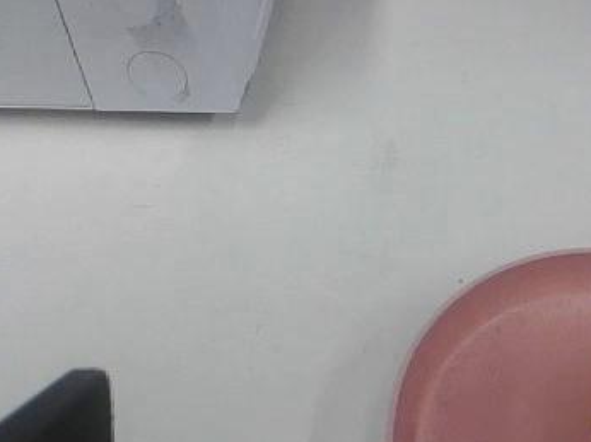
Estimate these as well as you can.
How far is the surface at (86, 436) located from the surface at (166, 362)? ~32.8 centimetres
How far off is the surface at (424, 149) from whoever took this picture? ~51.6 centimetres
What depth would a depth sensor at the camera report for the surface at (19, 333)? ~45.4 centimetres
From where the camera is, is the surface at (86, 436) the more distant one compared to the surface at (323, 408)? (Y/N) N
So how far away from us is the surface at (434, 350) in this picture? ~40.0 centimetres
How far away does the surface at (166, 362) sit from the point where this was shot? ~43.1 centimetres
